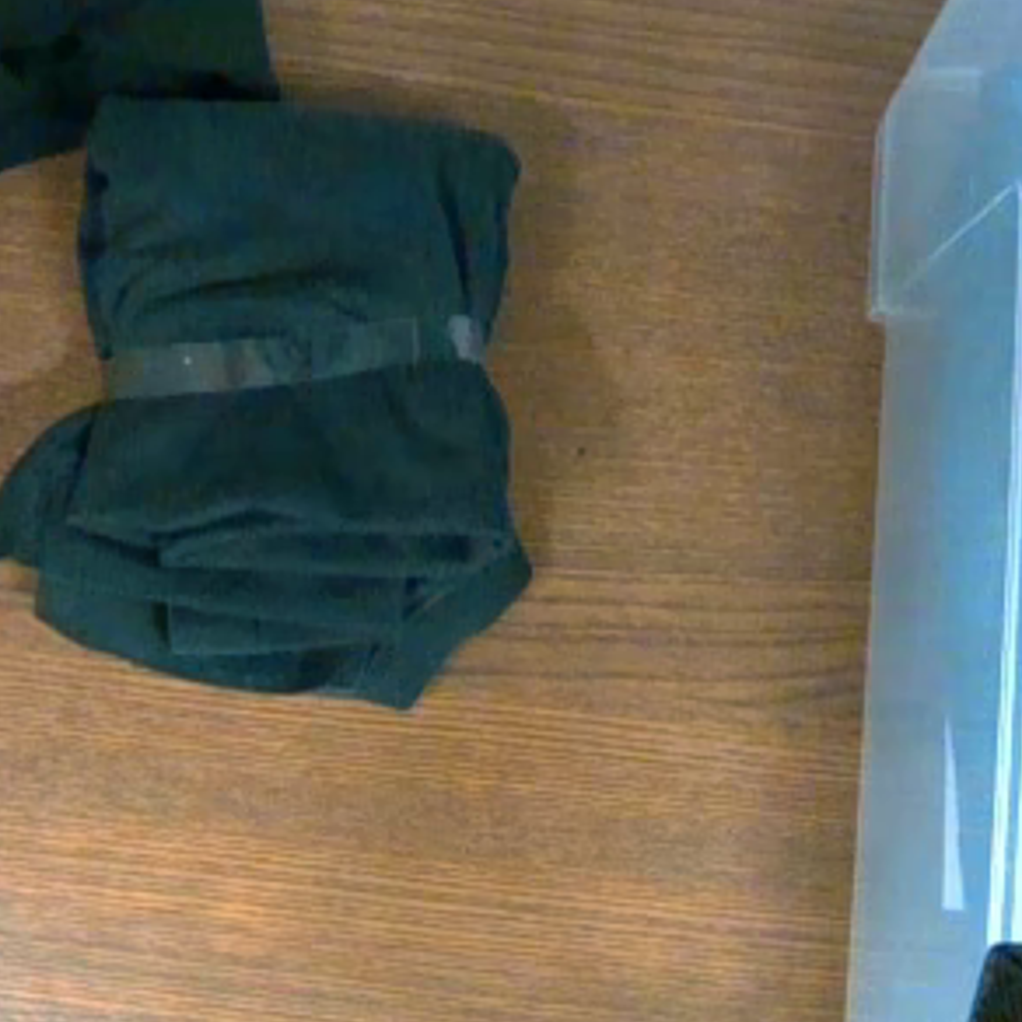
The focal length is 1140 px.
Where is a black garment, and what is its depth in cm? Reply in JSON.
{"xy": [264, 533], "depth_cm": 28.3}
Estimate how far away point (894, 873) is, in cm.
28.6
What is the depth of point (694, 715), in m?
0.319
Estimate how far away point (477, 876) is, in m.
0.315
